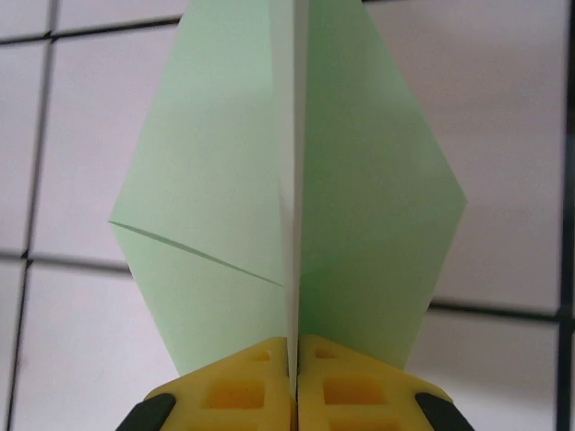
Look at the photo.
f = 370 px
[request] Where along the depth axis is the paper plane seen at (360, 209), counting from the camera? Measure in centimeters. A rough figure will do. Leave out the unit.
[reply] 9
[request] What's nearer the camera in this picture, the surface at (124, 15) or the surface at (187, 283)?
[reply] surface at (187, 283)
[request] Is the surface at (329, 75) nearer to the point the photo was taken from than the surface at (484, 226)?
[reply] yes
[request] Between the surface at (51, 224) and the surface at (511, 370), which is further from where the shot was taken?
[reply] surface at (51, 224)
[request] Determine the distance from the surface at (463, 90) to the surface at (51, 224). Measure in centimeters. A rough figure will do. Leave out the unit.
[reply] 17
